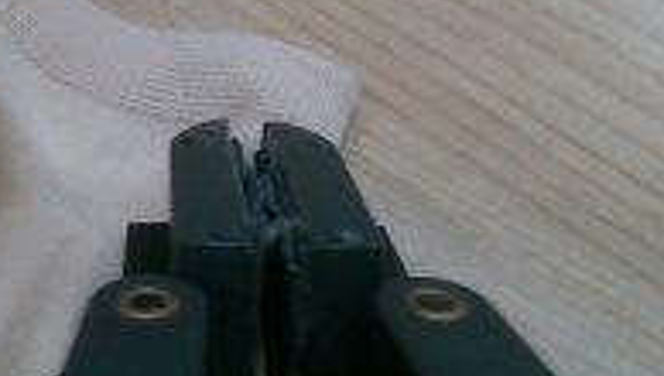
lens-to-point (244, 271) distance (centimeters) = 7.3
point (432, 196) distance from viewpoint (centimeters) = 11.9
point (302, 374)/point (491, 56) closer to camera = point (302, 374)
